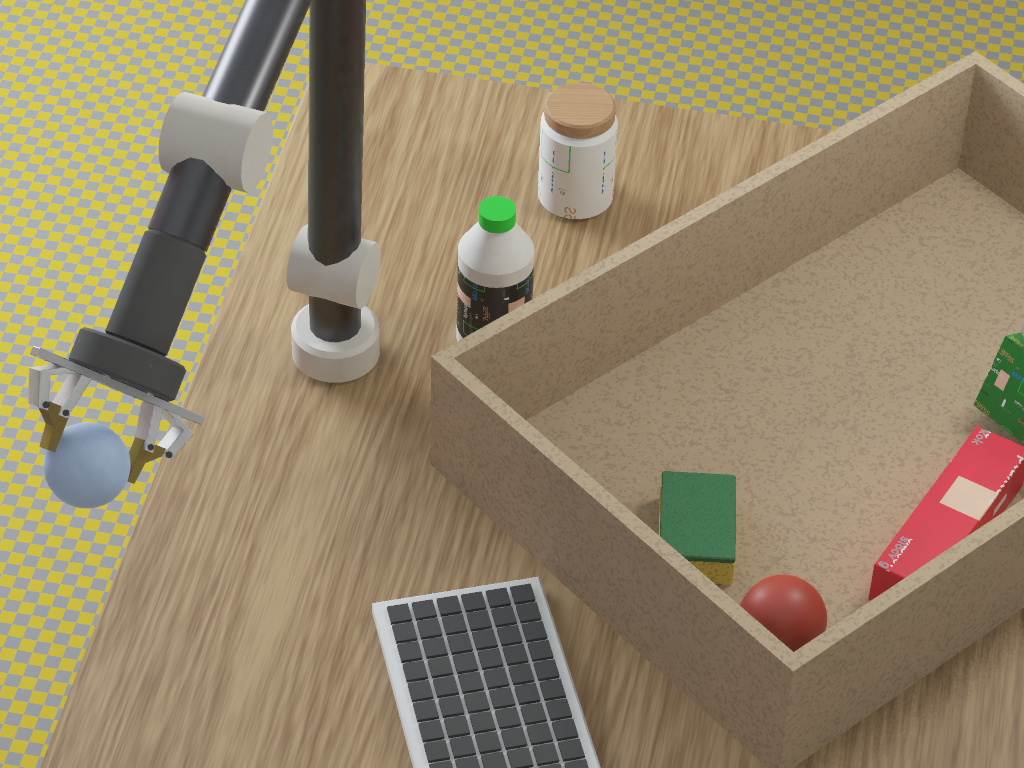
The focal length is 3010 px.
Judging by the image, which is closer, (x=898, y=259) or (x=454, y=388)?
(x=454, y=388)

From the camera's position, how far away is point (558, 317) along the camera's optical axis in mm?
2369

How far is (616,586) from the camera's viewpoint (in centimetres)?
223.8

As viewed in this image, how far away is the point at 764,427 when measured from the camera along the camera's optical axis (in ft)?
7.95

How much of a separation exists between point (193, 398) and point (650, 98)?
142.4 cm

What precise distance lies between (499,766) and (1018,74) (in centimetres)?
188.1

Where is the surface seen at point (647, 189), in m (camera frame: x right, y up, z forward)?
(0.118, 0.170, 2.630)

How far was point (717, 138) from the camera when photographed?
2681 mm

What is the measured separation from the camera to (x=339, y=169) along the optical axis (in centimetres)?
231.6

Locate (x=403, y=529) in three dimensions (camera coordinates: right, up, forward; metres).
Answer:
(-0.084, -0.113, 2.340)

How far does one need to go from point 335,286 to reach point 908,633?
536 millimetres

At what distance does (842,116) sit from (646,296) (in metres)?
1.35

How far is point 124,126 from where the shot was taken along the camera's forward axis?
3.68 metres

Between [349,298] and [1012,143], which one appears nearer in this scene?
[349,298]

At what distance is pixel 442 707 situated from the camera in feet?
7.20

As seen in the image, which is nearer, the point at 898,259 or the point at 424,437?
the point at 424,437

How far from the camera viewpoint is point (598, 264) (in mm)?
2383
